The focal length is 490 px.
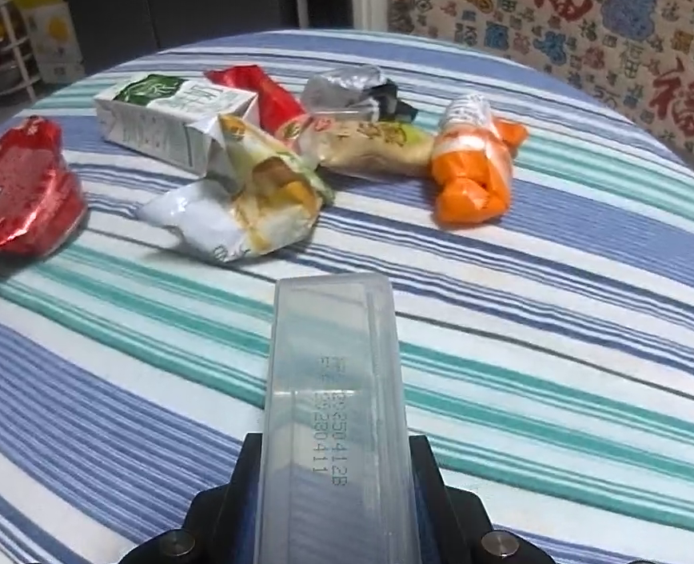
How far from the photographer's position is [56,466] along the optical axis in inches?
6.17

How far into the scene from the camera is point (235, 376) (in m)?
0.186

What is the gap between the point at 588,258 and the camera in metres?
0.230

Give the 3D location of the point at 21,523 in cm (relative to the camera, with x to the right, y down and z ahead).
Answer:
(-12.3, 8.8, 13.9)

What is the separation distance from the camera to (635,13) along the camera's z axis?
1.951 feet

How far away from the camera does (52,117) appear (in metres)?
0.365

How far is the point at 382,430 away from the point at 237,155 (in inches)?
5.69

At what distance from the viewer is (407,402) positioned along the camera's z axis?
17.7 cm

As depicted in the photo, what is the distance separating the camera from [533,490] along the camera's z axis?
0.151 meters

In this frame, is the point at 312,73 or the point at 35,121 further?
the point at 312,73

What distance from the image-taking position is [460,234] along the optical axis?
0.241 metres

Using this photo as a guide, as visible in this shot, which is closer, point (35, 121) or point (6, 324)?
point (6, 324)

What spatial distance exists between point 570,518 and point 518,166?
21.0 centimetres

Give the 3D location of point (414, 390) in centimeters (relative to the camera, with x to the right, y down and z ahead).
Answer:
(2.5, 4.0, 18.0)

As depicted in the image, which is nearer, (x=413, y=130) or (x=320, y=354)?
(x=320, y=354)

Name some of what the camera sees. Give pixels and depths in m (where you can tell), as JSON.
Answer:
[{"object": "round striped table", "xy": [577, 354], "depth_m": 0.190}, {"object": "clear plastic box", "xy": [329, 434]}]

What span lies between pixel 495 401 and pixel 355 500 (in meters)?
0.106

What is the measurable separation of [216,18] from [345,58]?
2.458 feet
